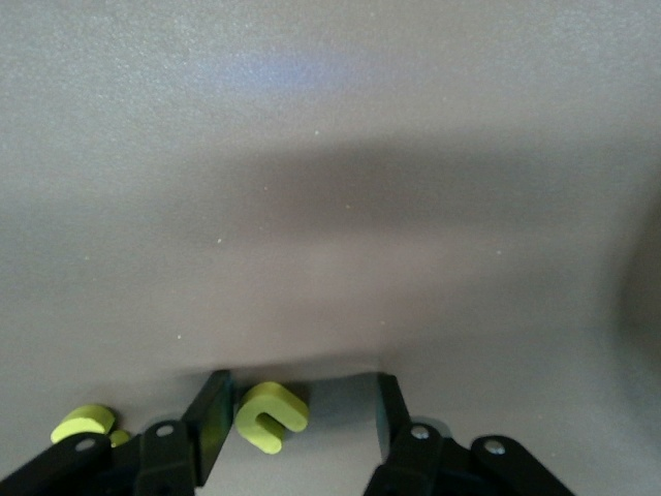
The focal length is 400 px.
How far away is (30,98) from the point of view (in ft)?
0.404

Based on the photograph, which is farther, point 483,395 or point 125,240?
point 483,395

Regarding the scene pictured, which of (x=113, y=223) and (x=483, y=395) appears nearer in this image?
(x=113, y=223)

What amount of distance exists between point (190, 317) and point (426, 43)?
121 mm

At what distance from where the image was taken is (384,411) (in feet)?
0.422

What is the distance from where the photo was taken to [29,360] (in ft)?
0.486

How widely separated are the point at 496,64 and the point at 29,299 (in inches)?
6.98

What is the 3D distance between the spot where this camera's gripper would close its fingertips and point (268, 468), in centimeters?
3.5

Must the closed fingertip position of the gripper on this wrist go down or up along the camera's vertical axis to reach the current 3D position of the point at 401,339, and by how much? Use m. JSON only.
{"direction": "up", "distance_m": 0.026}

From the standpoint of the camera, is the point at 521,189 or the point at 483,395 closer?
the point at 521,189

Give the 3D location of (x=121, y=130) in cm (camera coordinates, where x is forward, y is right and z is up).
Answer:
(12.6, -6.8, 3.8)

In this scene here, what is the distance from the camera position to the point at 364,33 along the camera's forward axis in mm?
121

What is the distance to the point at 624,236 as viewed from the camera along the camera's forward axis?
141 mm

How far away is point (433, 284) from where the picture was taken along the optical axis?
0.144m

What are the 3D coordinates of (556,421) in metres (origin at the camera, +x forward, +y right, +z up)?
(0.163, 0.092, -0.070)

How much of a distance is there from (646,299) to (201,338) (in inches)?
6.54

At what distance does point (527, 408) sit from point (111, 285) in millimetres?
167

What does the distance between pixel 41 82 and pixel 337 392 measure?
0.145 m

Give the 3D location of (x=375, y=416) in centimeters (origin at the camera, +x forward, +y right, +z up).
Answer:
(15.9, 1.7, -6.7)

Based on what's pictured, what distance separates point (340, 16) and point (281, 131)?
3.8 centimetres

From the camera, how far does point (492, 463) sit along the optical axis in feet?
0.325

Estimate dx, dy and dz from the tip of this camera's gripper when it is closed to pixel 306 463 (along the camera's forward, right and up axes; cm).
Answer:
(0.1, 0.0, -2.9)

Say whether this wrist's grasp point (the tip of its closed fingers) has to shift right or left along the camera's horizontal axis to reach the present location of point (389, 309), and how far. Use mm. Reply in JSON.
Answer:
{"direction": "right", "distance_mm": 32}

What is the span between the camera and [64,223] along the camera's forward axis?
134 mm

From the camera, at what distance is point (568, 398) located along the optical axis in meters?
0.160
